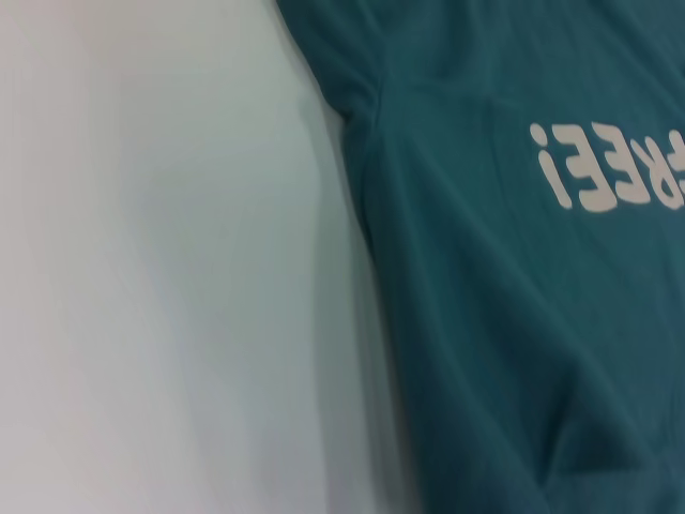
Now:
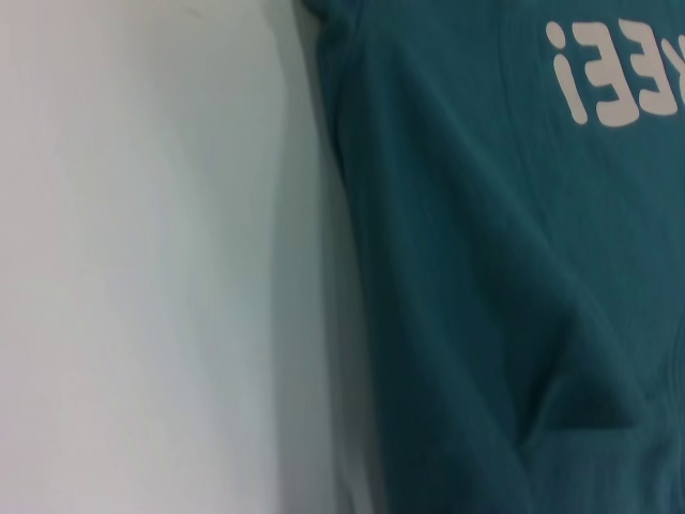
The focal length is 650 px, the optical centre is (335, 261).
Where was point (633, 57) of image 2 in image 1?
[606, 153]
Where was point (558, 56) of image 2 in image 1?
[541, 151]
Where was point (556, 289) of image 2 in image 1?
[559, 343]
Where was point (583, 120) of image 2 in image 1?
[569, 205]
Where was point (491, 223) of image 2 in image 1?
[499, 285]
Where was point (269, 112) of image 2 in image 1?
[305, 193]
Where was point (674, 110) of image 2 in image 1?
[648, 200]
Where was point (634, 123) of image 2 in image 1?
[613, 209]
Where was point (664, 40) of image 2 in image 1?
[632, 140]
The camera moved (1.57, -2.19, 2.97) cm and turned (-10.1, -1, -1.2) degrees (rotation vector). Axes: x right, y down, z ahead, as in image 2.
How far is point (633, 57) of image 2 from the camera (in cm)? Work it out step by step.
Same point in image 1: (606, 153)
Lens distortion: small
Without the rotation = (606, 153) rotated by (10.1, 1, 1.2) degrees = (636, 35)
Parallax in y = 35 − 57 = -22 px
Pixels from centre = 35 − 261 = -226 px
Depth = (focal length × move down − pixels from centre × move ahead) / parallax = (650 × (-2.19) − (-226) × 2.97) / (-22) = (-1423.5 − (-671.22)) / (-22) = -752.28 / (-22) = 34.2 cm
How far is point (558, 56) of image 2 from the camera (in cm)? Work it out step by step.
Same point in image 1: (541, 151)
Lens distortion: small
Without the rotation = (541, 151) rotated by (10.1, 1, 1.2) degrees = (567, 32)
Parallax in y = 32 − 56 = -24 px
Pixels from centre = 32 − 261 = -229 px
Depth = (focal length × move down − pixels from centre × move ahead) / parallax = (650 × (-2.19) − (-229) × 2.97) / (-24) = (-1423.5 − (-680.13)) / (-24) = -743.37 / (-24) = 31.0 cm
